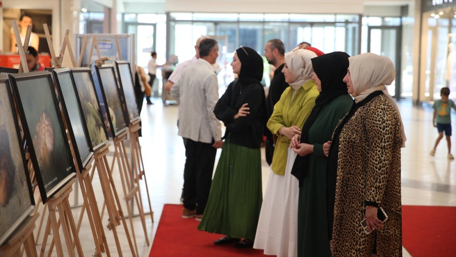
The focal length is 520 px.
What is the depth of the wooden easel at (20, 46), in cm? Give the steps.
Opposite edges: (28, 25), (28, 71)
Real span ≈ 22.6 cm
Apparent span = 71 - 25 = 46 px
Depth = focal length · real span / apparent span = 520 · 22.6 / 46 = 255.5 cm
